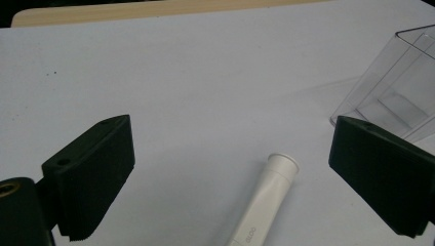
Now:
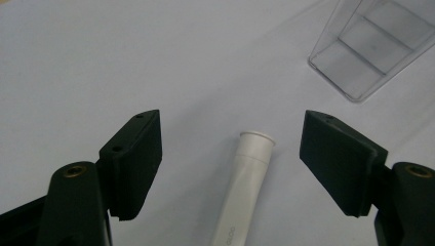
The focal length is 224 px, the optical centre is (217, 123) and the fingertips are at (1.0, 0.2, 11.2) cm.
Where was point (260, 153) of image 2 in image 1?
[287, 173]
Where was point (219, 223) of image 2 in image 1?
[240, 223]
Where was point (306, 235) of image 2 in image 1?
out of view
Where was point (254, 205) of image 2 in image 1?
[274, 216]
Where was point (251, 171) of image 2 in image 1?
[278, 184]
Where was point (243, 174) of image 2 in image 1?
[271, 184]
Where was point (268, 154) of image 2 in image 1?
[292, 175]
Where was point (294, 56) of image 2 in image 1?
[318, 114]
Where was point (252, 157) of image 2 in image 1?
[280, 173]
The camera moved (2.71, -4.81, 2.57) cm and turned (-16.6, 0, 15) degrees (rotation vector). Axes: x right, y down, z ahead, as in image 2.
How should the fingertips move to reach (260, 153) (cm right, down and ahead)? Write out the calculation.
Same point in image 1: (287, 173)
Lens distortion: small
With the camera's turn undone = (287, 173) rotated by (16.6, 0, -15) degrees = (288, 88)
Parallax in y = 88 - 153 = -65 px
Pixels from centre = 88 - 123 = -35 px
Depth = (focal length × move down - pixels from centre × move ahead) / parallax = (224 × (-4.81) - (-35) × 2.57) / (-65) = (-1077.44 - (-89.95)) / (-65) = -987.49 / (-65) = 15.2 cm
Right of the camera = (x - centre x) × depth / focal length = (260 - 217) × 15.2 / 224 = 2.9 cm
Down from the camera = (y - centre y) × depth / focal length = (153 - 123) × 15.2 / 224 = 2.0 cm
Offset = (right, down, depth) - fingertips = (2.9, 2.0, 15.2) - (1.0, 0.2, 11.2) = (1.9, 1.8, 4.0) cm
Between the fingers? no
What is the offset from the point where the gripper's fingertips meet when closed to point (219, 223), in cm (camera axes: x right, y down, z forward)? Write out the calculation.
Same point in image 1: (240, 223)
Lens distortion: small
With the camera's turn undone = (240, 223) rotated by (16.6, 0, -15) degrees = (253, 145)
Parallax in y = 145 - 223 = -78 px
Pixels from centre = 145 - 123 = 22 px
Depth = (focal length × move down - pixels from centre × move ahead) / parallax = (224 × (-4.81) - 22 × 2.57) / (-78) = (-1077.44 - 56.54) / (-78) = -1133.98 / (-78) = 14.5 cm
Right of the camera = (x - centre x) × depth / focal length = (219 - 217) × 14.5 / 224 = 0.1 cm
Down from the camera = (y - centre y) × depth / focal length = (223 - 123) × 14.5 / 224 = 6.5 cm
Offset = (right, down, depth) - fingertips = (0.1, 6.5, 14.5) - (1.0, 0.2, 11.2) = (-0.9, 6.3, 3.3) cm
Between the fingers? no
